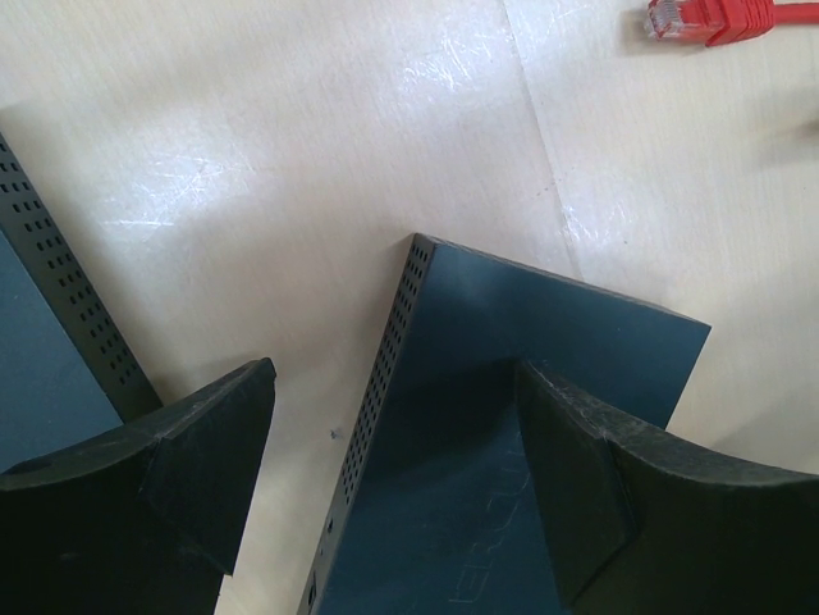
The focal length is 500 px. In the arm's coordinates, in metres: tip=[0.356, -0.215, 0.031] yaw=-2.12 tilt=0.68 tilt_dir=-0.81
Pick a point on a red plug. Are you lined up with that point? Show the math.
Red plug: pixel (712, 22)
Spot straight below the gripper: (393, 369)
Error right in the image ~ 0.091 m
Error up in the image ~ 0.097 m
Image right, in the arm's axes = (cos(yaw), sin(yaw)) = (cos(-2.12), sin(-2.12)) = (-0.522, -0.853)
Image up, in the arm's axes = (-sin(yaw), cos(yaw)) = (0.853, -0.522)
Move = error right * image right + error up * image up = 0.091 * (-0.522, -0.853) + 0.097 * (0.853, -0.522) = (0.035, -0.128) m
New position = tip + move = (0.356, -0.215) + (0.035, -0.128) = (0.391, -0.343) m
Distance to move = sqrt(0.035**2 + (-0.128)**2) = 0.133 m
Lined up (within 0.02 m)? 0.133 >= 0.02, so no
